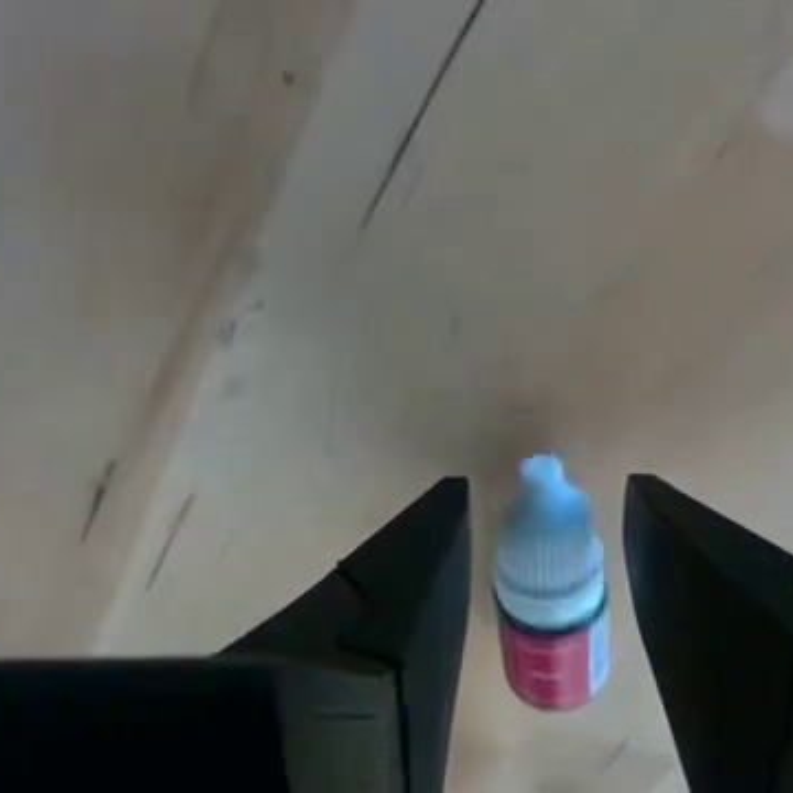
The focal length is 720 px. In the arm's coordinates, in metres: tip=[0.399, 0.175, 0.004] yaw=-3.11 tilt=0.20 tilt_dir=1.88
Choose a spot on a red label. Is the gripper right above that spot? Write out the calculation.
Red label: at (549, 668)
Spot straight below the gripper: (561, 511)
Gap right in the picture ≈ -0.002 m
Gap up in the picture ≈ -0.028 m
Picture right, in the arm's axes = (cos(yaw), sin(yaw)) = (cos(-3.11), sin(-3.11)) = (-1.000, -0.032)
Picture up, in the arm's axes = (-sin(yaw), cos(yaw)) = (0.032, -1.000)
Move = gap right * picture right + gap up * picture up = -0.002 * (-1.000, -0.032) + (-0.028) * (0.032, -1.000) = (0.001, 0.028) m
New position = tip + move = (0.399, 0.175) + (0.001, 0.028) = (0.400, 0.203) m
Length of the move = sqrt(0.001^2 + 0.028^2) = 0.028 m
Lined up (within 0.02 m)? 0.028 >= 0.02, so no
